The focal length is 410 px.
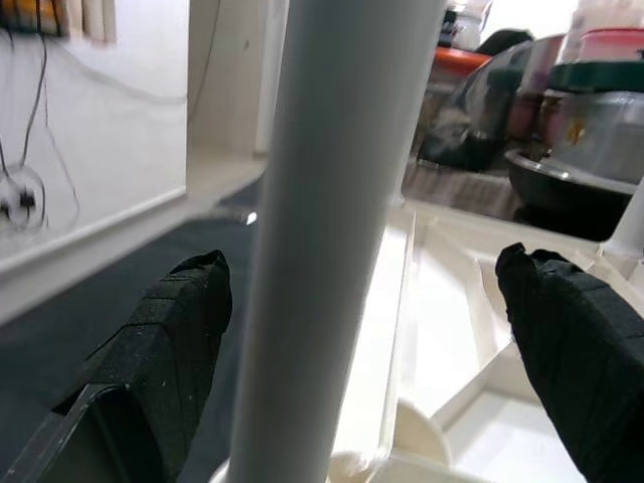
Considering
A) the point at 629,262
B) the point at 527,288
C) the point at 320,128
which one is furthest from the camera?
the point at 629,262

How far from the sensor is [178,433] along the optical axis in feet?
0.23

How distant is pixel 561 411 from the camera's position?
0.08m

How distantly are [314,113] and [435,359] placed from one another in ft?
0.83

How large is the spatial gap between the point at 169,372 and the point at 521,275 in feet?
0.25

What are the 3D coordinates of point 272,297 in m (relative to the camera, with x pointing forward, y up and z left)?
(0.075, -0.011, 0.009)

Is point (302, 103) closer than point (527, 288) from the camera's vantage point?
Yes

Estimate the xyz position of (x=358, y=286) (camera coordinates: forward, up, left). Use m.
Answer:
(0.073, -0.009, -0.006)

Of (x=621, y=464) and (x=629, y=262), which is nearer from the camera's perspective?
(x=621, y=464)

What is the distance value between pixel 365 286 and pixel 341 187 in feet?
0.07

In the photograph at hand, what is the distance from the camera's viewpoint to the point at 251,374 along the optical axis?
0.266 feet

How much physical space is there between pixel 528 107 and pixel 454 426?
2.664 ft

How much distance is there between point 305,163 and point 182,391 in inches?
1.81

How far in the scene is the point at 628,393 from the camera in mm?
62

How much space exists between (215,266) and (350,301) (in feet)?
0.12

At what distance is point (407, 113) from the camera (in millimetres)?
63

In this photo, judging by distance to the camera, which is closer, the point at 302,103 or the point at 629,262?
the point at 302,103

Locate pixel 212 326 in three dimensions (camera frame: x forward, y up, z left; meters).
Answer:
(0.086, -0.019, 0.023)

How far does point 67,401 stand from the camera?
0.06 meters

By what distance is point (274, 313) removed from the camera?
7.4 centimetres

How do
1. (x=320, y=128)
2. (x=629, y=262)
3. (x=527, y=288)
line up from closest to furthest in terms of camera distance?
(x=320, y=128)
(x=527, y=288)
(x=629, y=262)

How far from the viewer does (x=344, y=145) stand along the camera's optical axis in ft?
0.20

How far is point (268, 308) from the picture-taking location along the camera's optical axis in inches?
2.96
